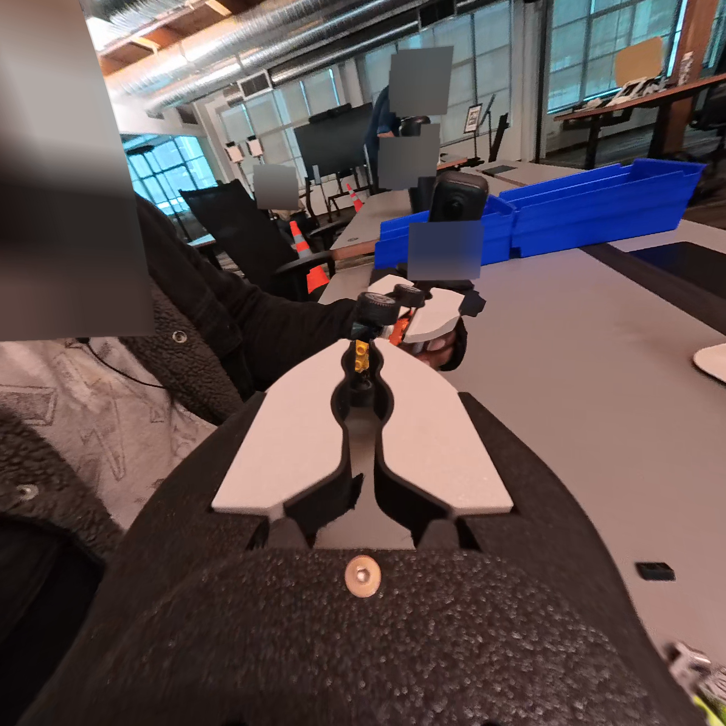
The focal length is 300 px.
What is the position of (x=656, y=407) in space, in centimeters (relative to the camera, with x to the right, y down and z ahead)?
(26.6, 4.1, 27.5)

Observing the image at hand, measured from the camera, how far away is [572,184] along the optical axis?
710 mm

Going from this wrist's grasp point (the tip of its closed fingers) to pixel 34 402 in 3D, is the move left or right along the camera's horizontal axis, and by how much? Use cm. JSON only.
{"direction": "left", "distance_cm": 21.7}

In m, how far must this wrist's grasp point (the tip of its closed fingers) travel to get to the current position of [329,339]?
0.249

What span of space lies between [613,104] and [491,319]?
10.536 feet

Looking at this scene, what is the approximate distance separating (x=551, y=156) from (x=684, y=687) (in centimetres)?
614.6

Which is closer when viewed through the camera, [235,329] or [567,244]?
[235,329]

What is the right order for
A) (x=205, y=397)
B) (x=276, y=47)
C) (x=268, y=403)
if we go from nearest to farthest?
(x=268, y=403)
(x=205, y=397)
(x=276, y=47)

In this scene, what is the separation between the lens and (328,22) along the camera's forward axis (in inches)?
165.14

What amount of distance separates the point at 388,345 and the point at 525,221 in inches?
24.32

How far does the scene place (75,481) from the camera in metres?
0.199

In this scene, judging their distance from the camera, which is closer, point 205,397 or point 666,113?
point 205,397

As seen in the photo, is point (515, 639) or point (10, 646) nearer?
point (515, 639)

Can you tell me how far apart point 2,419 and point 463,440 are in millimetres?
266

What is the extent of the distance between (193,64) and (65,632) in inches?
245.26

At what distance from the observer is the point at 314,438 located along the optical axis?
80 mm

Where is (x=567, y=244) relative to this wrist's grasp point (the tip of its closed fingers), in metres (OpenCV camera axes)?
(0.407, -0.228, 0.463)

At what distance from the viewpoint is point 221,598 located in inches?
1.85

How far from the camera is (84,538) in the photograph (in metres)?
0.192

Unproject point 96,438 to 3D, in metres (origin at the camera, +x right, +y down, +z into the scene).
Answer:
(-0.205, 0.058, 0.235)

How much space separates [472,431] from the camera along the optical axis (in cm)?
8.2

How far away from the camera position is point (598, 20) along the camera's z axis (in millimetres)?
4370

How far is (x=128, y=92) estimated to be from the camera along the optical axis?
4.286m

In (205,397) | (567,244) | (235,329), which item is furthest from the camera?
(567,244)

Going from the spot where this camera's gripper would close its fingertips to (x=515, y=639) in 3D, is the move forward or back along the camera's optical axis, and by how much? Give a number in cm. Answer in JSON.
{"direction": "back", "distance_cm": 10.1}

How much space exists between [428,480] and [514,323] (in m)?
0.436

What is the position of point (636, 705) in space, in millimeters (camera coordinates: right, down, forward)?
(34, 43, 38)
